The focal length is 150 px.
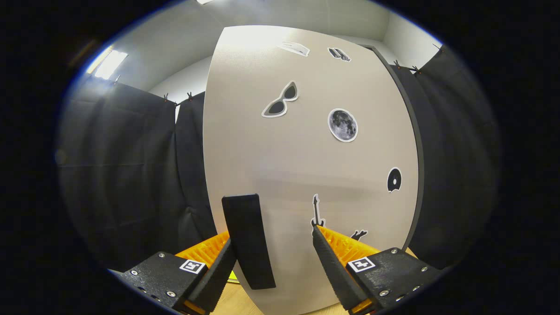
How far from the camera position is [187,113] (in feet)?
3.270

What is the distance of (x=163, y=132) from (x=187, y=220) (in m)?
0.753

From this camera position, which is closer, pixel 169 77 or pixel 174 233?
pixel 174 233

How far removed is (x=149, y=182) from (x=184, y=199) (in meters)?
0.299

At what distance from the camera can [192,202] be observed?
899mm

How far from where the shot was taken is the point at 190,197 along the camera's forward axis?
90.3cm

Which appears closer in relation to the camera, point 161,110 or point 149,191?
point 149,191

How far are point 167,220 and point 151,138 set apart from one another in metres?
0.643

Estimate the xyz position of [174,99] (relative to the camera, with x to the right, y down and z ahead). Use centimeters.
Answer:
(-108.8, -71.2, 119.4)

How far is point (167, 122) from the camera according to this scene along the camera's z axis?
91.7 centimetres

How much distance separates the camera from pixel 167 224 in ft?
2.310

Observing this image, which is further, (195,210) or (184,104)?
(184,104)

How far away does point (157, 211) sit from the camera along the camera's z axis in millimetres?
677

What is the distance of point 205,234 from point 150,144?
828mm

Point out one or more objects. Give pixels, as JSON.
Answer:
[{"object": "door", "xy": [311, 155]}]

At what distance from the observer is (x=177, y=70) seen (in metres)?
1.418

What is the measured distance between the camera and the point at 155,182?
0.731 m

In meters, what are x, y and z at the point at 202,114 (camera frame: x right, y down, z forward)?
(-0.557, -0.364, 0.960)
